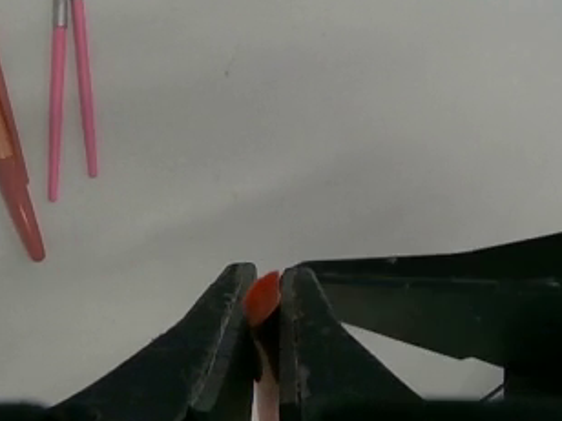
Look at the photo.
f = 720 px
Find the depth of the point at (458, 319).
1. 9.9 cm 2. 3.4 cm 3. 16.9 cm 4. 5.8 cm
3

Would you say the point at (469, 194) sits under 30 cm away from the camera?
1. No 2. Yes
1

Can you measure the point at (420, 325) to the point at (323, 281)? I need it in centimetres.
3.0 cm

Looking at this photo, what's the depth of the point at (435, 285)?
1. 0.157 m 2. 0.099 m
1

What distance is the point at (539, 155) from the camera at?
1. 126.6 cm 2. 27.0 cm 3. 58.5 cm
3

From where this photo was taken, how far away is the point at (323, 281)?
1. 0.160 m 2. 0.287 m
1

